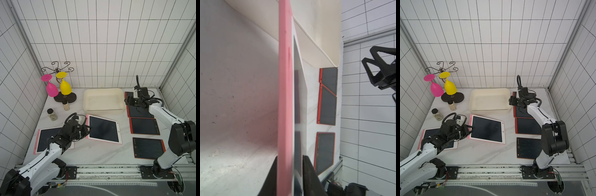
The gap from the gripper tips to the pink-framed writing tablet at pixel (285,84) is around 2.6 in.
